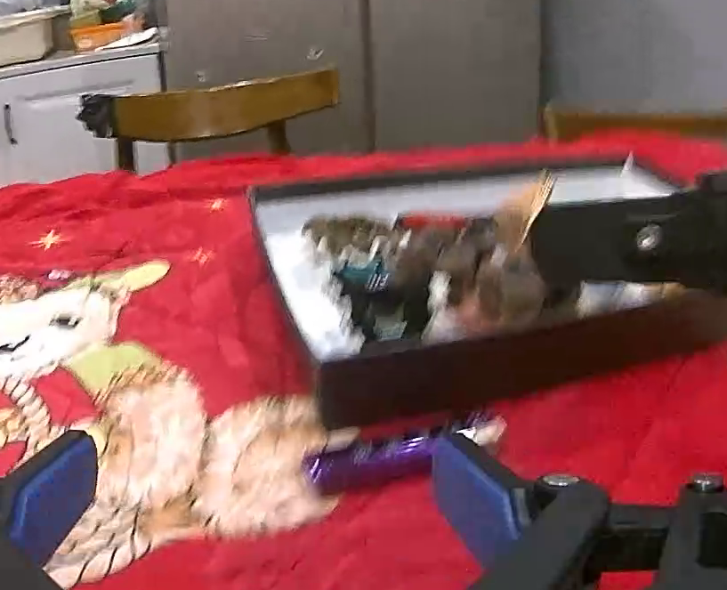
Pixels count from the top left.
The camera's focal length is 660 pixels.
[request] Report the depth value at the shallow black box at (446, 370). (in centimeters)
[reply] 28.0 centimeters
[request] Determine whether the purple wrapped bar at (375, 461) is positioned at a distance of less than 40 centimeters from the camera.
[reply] yep
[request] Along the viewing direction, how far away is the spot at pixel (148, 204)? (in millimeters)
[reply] 534 millimeters
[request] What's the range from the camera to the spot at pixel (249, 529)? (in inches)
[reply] 9.1 inches
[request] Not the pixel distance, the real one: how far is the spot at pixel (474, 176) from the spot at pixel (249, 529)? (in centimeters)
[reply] 33.8 centimeters
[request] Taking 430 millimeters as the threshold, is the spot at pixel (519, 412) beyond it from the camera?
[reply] nope
